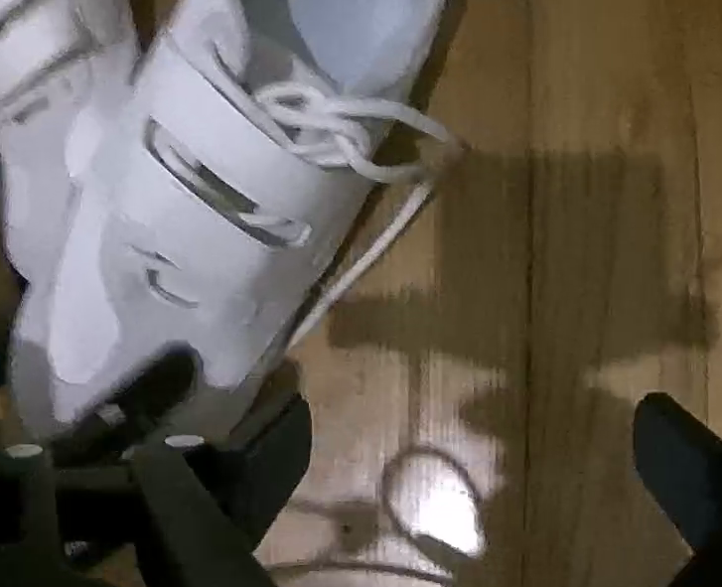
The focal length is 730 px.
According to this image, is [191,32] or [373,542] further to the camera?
[373,542]

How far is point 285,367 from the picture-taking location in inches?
12.43

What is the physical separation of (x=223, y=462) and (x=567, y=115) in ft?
0.833

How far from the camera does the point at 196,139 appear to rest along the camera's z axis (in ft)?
0.706

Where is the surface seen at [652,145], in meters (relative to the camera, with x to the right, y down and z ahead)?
(0.126, -0.063, 0.301)

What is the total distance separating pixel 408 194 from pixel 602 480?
0.146m

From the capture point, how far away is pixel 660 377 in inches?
11.42

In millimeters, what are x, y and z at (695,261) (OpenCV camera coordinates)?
(141, -12, 293)

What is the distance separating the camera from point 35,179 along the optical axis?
0.955ft

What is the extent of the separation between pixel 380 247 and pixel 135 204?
11.8 cm

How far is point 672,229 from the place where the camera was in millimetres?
296

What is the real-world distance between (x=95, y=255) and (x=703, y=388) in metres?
0.241

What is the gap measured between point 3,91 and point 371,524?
9.32 inches

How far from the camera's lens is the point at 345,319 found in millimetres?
314

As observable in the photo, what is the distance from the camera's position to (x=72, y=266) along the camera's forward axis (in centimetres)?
23.6

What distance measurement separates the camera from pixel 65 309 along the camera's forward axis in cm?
23.7

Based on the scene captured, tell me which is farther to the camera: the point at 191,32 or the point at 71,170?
the point at 71,170

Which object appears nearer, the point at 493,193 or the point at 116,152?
the point at 116,152

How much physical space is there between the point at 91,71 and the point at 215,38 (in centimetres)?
10.2

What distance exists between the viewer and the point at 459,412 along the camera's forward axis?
30.3cm

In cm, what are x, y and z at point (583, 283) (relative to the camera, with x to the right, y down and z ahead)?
(9.2, -0.3, 30.0)
